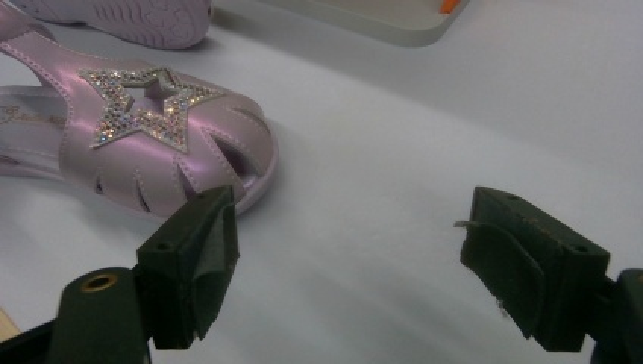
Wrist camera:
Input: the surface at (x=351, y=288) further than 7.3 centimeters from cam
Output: Yes
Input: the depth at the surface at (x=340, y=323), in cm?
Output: The camera is 12.7 centimeters from the surface at (x=340, y=323).
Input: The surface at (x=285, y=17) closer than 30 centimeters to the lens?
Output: Yes
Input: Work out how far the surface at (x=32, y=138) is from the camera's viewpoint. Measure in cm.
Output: 14.8 centimeters, roughly.
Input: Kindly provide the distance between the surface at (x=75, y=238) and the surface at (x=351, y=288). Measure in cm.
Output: It comes to 12.8 centimeters.
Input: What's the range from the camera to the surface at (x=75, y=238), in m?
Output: Approximately 0.151 meters.
